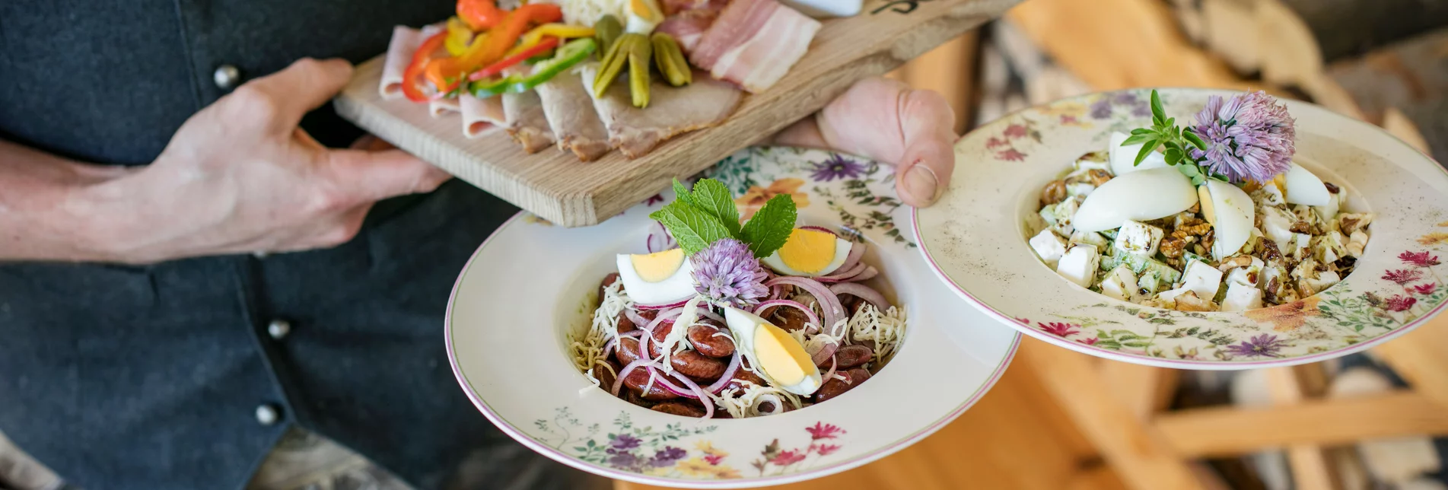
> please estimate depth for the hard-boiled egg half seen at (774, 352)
About 21.4 in.
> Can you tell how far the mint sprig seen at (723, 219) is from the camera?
About 22.8 in.
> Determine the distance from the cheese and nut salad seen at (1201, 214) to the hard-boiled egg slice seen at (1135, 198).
About 1.6 in.
